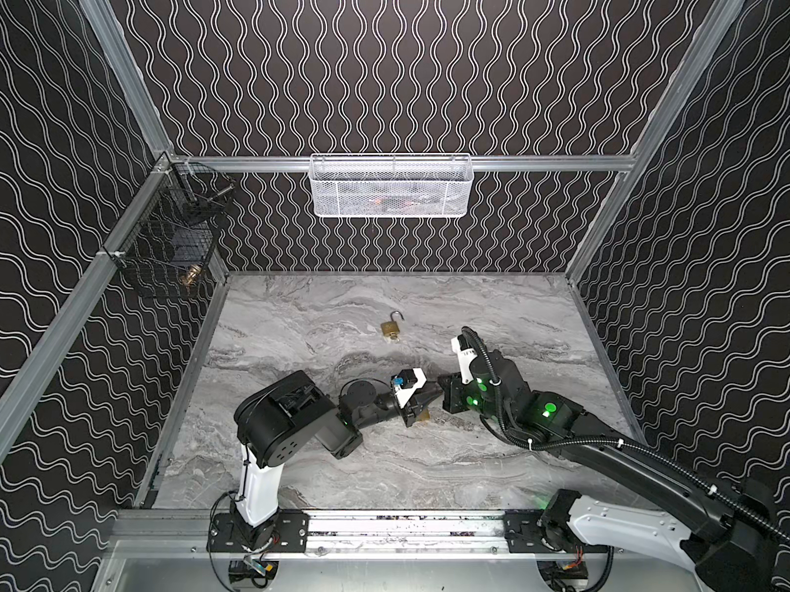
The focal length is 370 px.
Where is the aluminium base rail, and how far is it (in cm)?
(335, 538), 75.9 cm
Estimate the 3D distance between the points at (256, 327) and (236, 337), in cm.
6.3
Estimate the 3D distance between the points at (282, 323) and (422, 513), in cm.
63.5
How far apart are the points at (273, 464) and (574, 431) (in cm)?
42.1
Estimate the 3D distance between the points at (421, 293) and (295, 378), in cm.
68.0
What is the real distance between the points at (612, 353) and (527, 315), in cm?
25.7
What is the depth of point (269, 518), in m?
0.650
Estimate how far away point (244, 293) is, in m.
1.182
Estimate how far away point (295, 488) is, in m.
0.819
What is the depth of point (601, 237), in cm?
111.8
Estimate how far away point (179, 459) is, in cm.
85.7
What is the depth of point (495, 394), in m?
0.560
